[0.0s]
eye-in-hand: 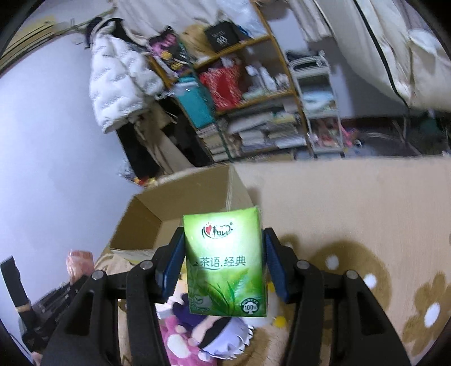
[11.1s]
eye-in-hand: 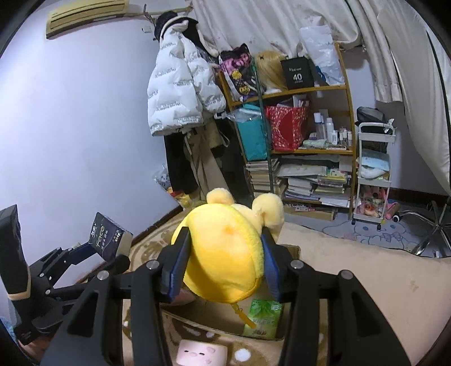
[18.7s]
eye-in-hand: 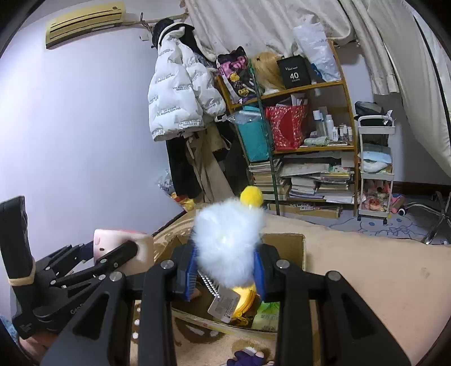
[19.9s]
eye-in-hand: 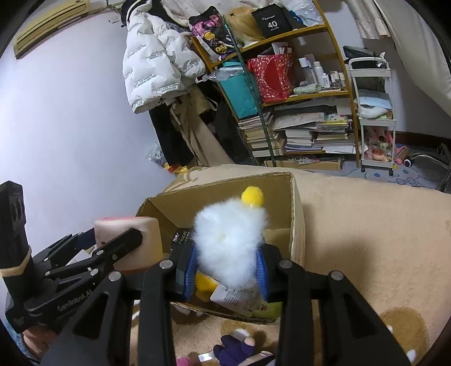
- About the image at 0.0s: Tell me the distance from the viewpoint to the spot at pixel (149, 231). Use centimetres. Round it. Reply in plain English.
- Measured from the camera, the spot at pixel (149, 231) is 37 cm away.
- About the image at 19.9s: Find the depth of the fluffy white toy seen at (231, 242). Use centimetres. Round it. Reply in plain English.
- The photo places the fluffy white toy seen at (231, 242) at a depth of 10 cm.
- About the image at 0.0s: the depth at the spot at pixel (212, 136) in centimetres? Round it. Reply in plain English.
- The spot at pixel (212, 136) lies at roughly 106 cm from the camera.
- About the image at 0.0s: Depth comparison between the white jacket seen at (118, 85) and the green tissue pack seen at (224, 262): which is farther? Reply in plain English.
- Ranking the white jacket seen at (118, 85) and the green tissue pack seen at (224, 262) by depth, the farther comes out as the white jacket.
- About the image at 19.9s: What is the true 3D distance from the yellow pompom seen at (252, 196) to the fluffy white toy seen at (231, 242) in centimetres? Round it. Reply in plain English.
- From the yellow pompom seen at (252, 196) to the fluffy white toy seen at (231, 242) it is 4 cm.
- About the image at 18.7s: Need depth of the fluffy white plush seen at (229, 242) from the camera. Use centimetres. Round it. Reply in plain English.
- The fluffy white plush seen at (229, 242) has a depth from the camera of 9 cm.
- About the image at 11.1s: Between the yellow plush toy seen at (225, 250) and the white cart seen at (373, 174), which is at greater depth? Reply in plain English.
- Measured from the camera, the farther of the yellow plush toy seen at (225, 250) and the white cart seen at (373, 174) is the white cart.
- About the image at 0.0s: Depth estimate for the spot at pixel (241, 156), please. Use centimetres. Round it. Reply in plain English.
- Measured from the camera, the spot at pixel (241, 156) is 114 cm away.
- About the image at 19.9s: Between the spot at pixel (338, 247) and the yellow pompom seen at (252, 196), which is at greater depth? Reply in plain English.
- Of the spot at pixel (338, 247) and the yellow pompom seen at (252, 196), the more remote from the camera is the spot at pixel (338, 247).
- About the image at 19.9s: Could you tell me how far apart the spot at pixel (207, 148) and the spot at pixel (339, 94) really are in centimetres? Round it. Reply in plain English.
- The distance separating the spot at pixel (207, 148) and the spot at pixel (339, 94) is roughly 86 cm.
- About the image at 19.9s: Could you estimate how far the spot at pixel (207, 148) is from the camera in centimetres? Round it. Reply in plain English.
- The spot at pixel (207, 148) has a depth from the camera of 112 cm.
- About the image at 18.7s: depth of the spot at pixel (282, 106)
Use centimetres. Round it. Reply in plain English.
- In camera coordinates, the spot at pixel (282, 106) has a depth of 79 cm.
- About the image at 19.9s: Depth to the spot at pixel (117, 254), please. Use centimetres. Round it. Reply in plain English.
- By my estimate, the spot at pixel (117, 254) is 12 cm from the camera.
